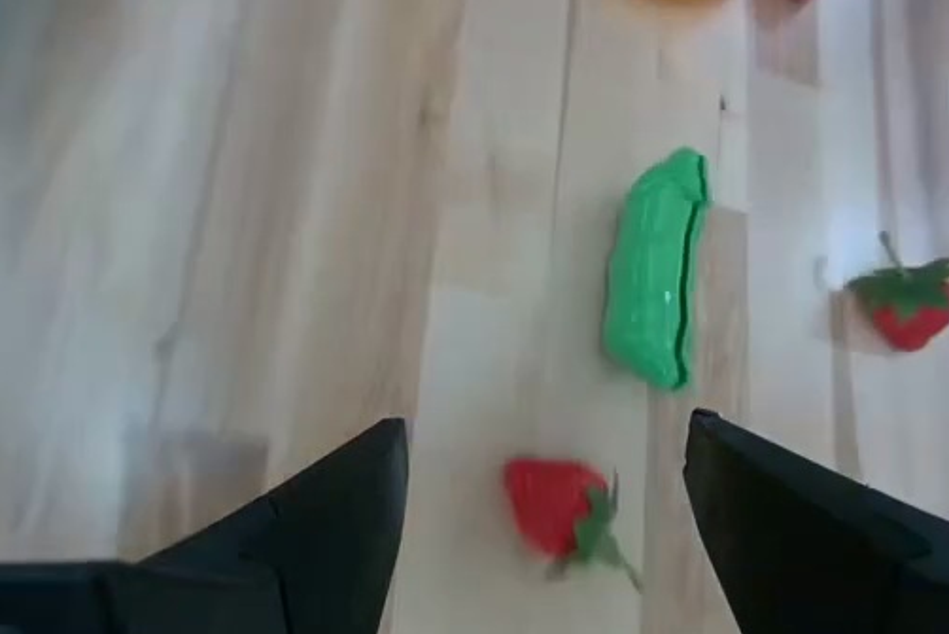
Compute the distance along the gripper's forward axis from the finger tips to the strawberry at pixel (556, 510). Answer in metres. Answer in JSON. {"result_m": 0.060}
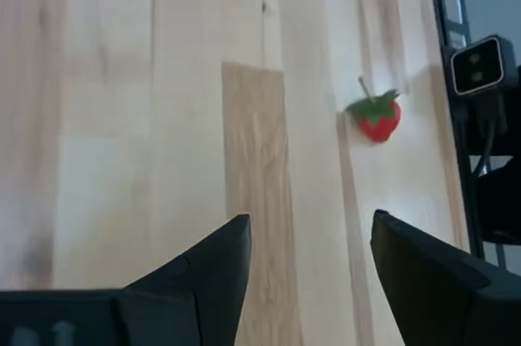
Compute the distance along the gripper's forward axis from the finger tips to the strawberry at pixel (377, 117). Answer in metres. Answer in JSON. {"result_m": 0.138}
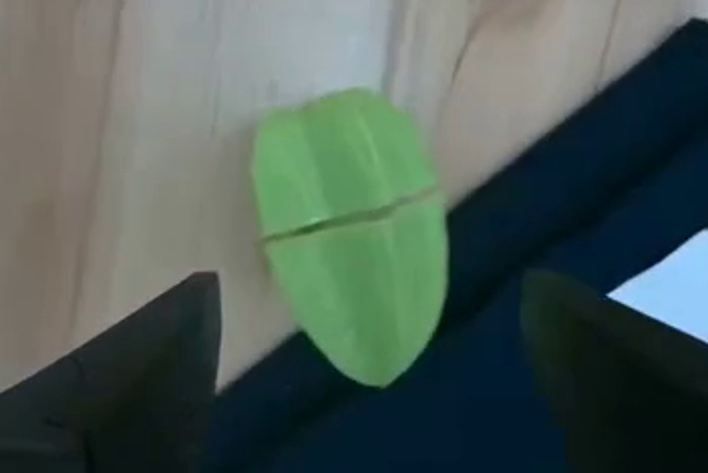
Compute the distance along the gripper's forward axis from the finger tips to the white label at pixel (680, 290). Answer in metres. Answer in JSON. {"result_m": 0.091}
